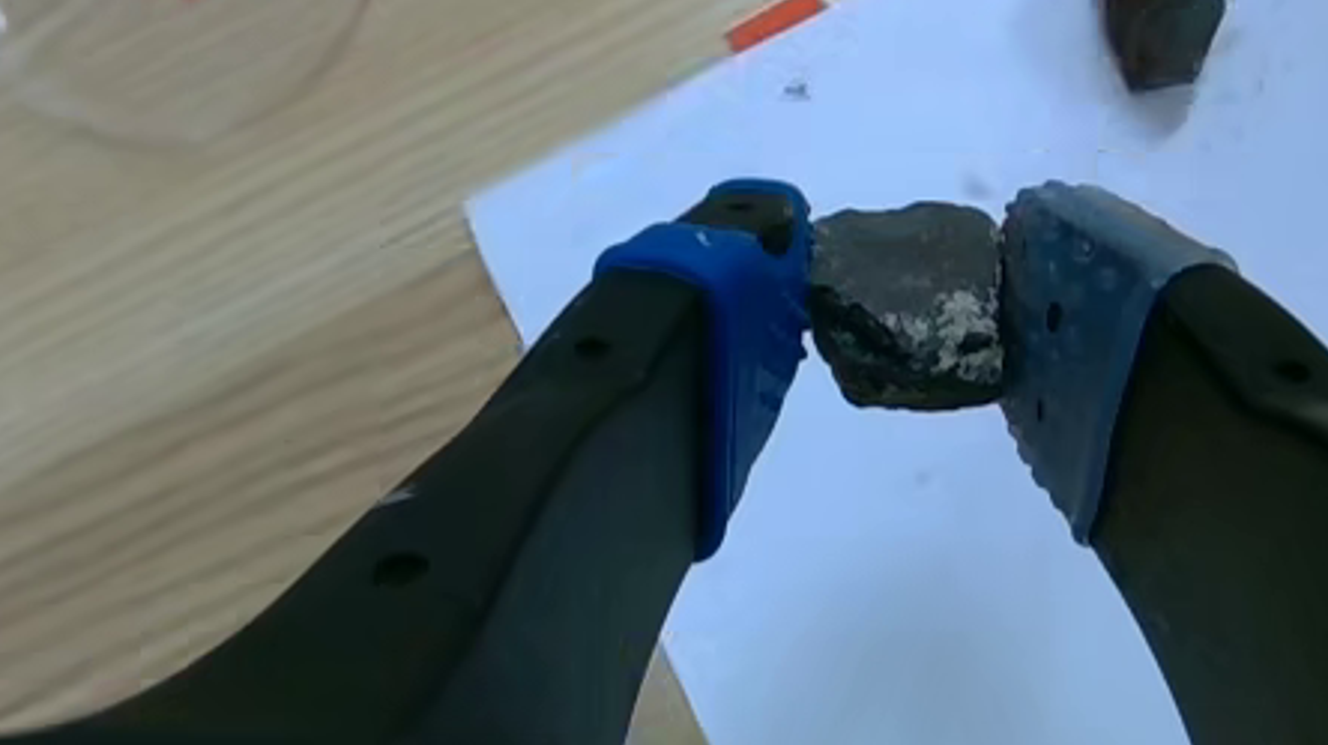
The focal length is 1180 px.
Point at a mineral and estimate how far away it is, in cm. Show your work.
Pixel: (913, 321)
Edges: (903, 208), (908, 408)
Apparent size = √((908 − 903)² + (408 − 208)²) = 200 px
True size ≈ 2.4 cm
Distance = focal length × true size / apparent size = 1180 × 2.4 / 200 = 14.2 cm
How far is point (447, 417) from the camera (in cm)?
22.4
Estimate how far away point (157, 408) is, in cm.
22.9
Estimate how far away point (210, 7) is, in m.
0.243
